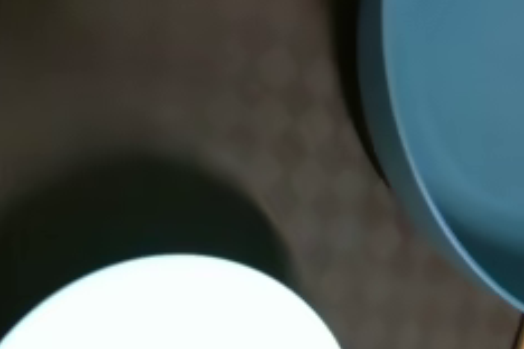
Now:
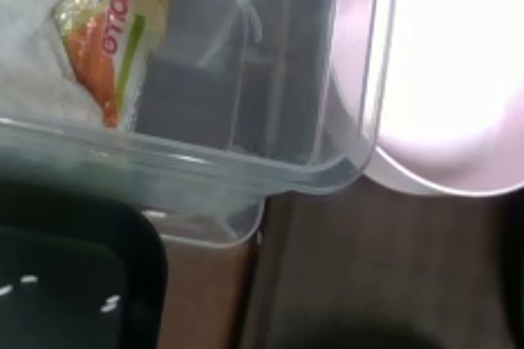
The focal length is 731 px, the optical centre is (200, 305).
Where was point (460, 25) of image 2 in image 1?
out of view
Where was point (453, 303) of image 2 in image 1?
[256, 124]
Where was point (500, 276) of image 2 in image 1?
[320, 81]
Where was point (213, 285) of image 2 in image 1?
out of view
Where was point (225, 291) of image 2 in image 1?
out of view
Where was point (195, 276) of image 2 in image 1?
out of view
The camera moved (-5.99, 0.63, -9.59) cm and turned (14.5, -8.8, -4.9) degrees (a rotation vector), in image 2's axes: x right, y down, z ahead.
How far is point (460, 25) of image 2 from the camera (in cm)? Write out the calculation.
In image 1: out of view, so can't triangulate
Depth ≈ 33.7 cm
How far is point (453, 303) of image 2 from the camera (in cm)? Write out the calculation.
In image 1: (256, 124)
Lens distortion: small
Corrected for the turn = (256, 124) rotated by (-14.5, 8.8, 4.9) degrees = (376, 321)
Disparity in x = 376 - 453 = -77 px
Pixels from centre = 376 - 200 = 176 px
Depth = (focal length × move right - pixels from centre × move ahead) / disparity = (731 × (-5.99) - 176 × (-9.59)) / (-77) = (-4378.69 - (-1687.84)) / (-77) = -2690.85 / (-77) = 34.9 cm
